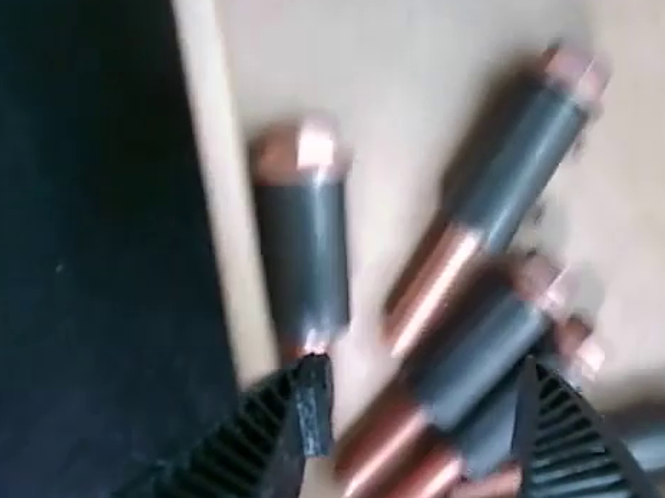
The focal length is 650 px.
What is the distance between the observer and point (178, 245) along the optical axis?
0.541ft

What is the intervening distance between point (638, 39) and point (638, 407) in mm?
116

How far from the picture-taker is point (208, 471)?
0.312 ft

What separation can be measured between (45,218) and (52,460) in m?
0.07

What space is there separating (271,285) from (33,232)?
0.06 metres

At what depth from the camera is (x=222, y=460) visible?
98 mm

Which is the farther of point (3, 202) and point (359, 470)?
point (359, 470)

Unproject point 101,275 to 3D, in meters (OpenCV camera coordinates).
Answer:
(-0.057, 0.007, 0.162)

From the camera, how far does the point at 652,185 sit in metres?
0.19

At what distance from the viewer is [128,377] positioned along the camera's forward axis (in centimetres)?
17.1

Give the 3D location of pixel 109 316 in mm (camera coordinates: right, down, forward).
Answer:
(-56, 17, 166)

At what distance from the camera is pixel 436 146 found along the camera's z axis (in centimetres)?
16.9

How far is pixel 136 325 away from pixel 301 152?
62mm

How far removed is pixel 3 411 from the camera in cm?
16.5

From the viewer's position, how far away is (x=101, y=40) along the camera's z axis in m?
0.15

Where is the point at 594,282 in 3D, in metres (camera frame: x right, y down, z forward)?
(0.078, 0.010, 0.194)

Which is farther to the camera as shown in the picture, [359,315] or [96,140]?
[359,315]

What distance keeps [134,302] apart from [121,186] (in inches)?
1.17

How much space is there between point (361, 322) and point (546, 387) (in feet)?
0.24

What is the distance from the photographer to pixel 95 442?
0.17m
